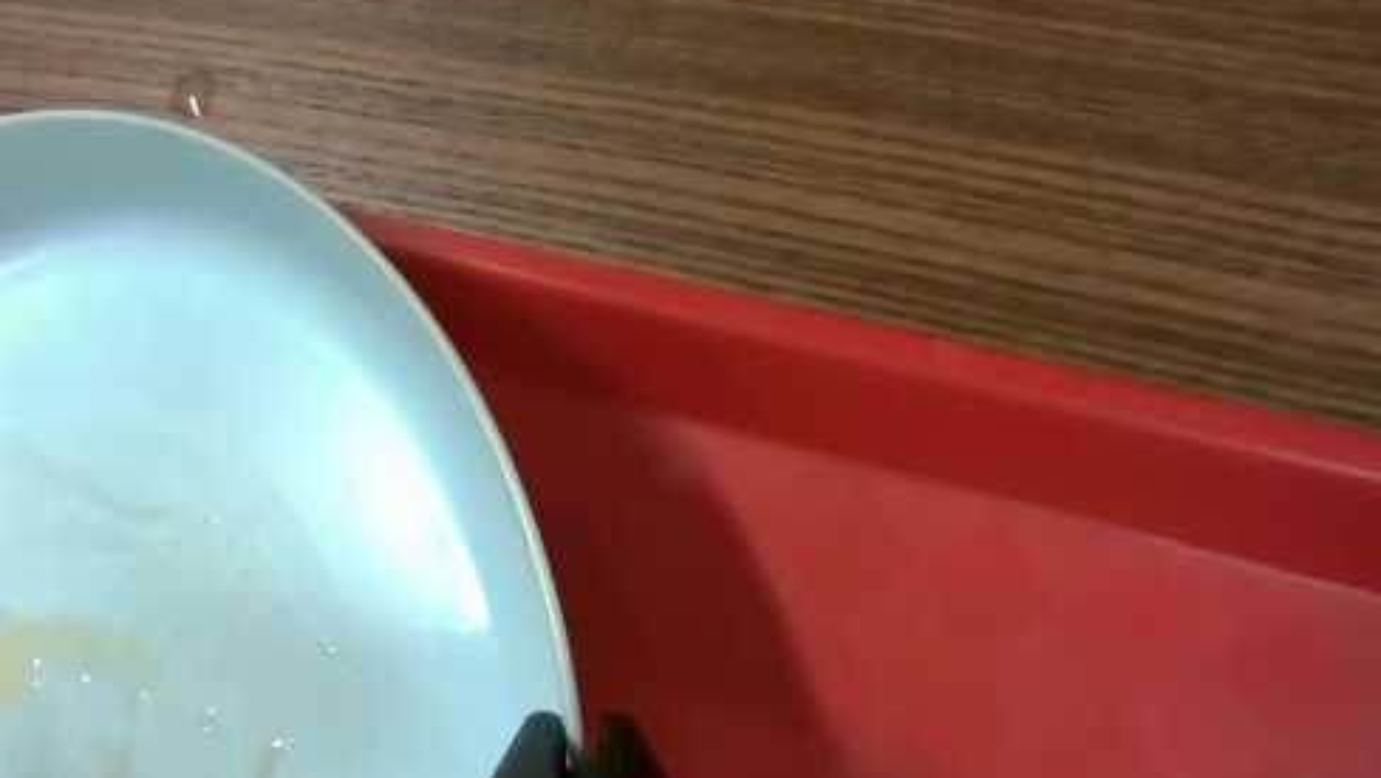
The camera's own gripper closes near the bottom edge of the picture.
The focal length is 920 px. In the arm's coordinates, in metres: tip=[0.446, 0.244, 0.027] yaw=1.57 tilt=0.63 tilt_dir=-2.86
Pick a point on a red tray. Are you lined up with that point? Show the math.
Red tray: pixel (1031, 629)
Where the gripper would land, going straight down: (626, 713)
Offset right in the picture ~ 0.052 m
Offset up in the picture ~ 0.012 m
Picture right, in the arm's axes = (cos(yaw), sin(yaw)) = (cos(1.57), sin(1.57)) = (0.001, 1.000)
Picture up, in the arm's axes = (-sin(yaw), cos(yaw)) = (-1.000, 0.001)
Move = offset right * picture right + offset up * picture up = 0.052 * (0.001, 1.000) + 0.012 * (-1.000, 0.001) = (-0.012, 0.052) m
Target = tip + move = (0.446, 0.244) + (-0.012, 0.052) = (0.434, 0.296) m
Distance to move = sqrt((-0.012)**2 + 0.052**2) = 0.053 m
Lined up (within 0.02 m)? 0.053 >= 0.02, so no
